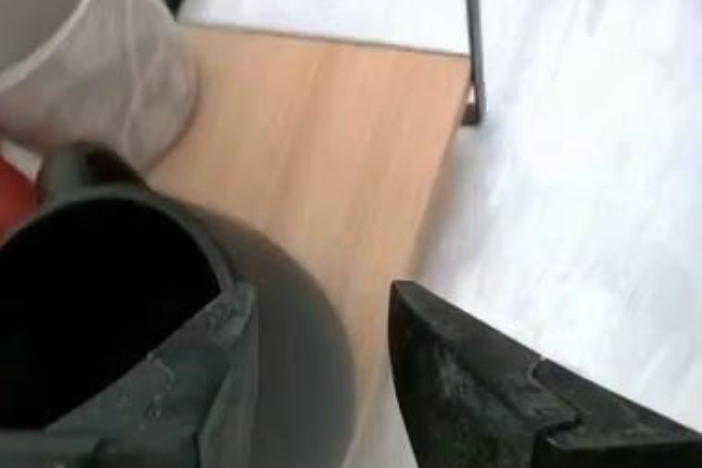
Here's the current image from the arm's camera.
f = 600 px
With x increasing rightward, is the step dx from the image centre to the grey patterned mug positive? no
If this photo were printed on thin paper and viewed from the printed side, on which side would the grey patterned mug be: right or left? left
